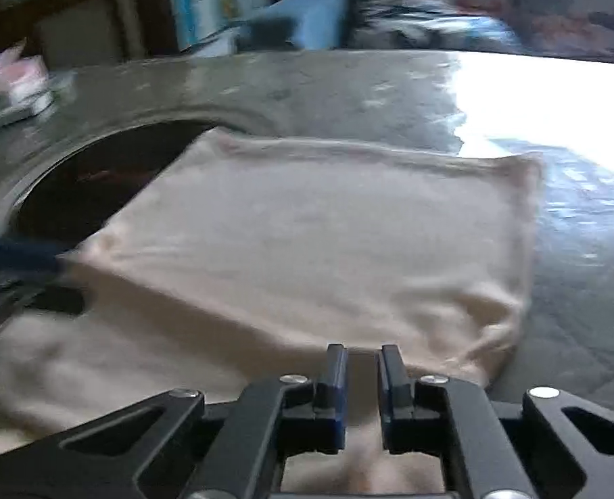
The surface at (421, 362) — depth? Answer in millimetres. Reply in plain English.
Looking through the camera, the surface at (421, 362) is about 202 mm away.

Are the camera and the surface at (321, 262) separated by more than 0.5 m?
No

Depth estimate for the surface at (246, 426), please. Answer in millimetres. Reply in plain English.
From the viewpoint of this photo, the surface at (246, 426) is 78 mm away.

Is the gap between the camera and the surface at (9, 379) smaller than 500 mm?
Yes

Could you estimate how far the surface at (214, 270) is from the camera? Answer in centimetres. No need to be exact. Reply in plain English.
Looking through the camera, the surface at (214, 270) is about 28 cm away.

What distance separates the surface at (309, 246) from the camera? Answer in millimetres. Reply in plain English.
From the viewpoint of this photo, the surface at (309, 246) is 279 mm away.

